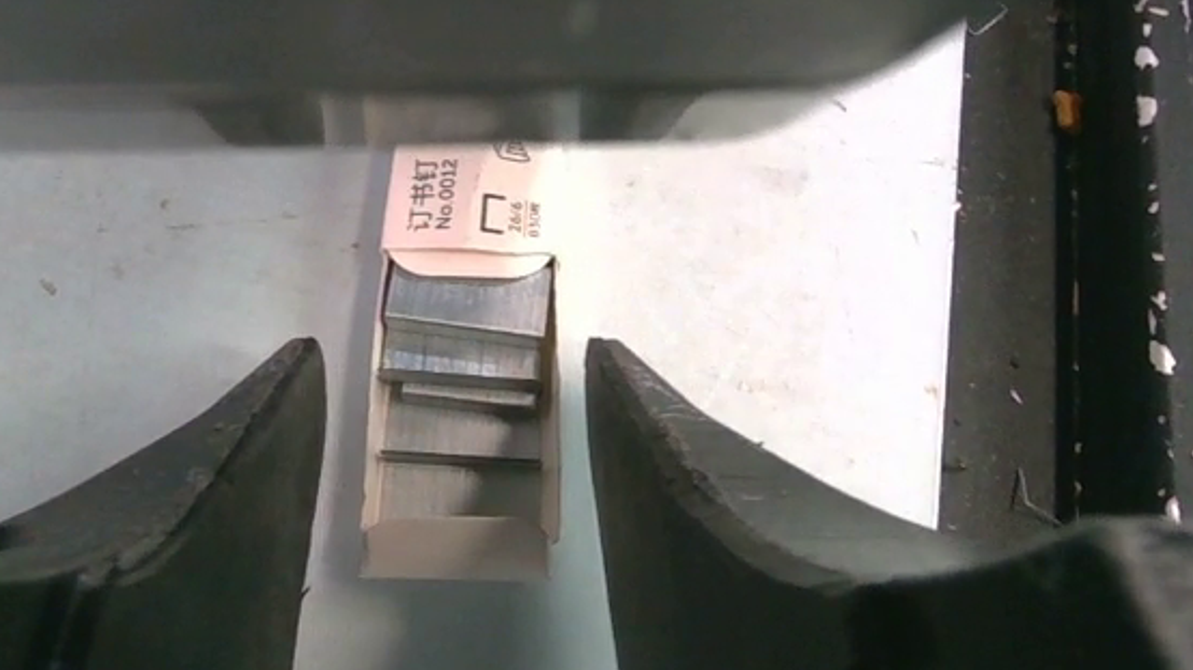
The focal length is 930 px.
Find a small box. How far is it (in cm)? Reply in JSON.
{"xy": [461, 444], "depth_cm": 15.5}
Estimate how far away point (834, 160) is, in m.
0.18
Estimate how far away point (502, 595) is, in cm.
14.6
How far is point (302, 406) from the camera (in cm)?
12.9
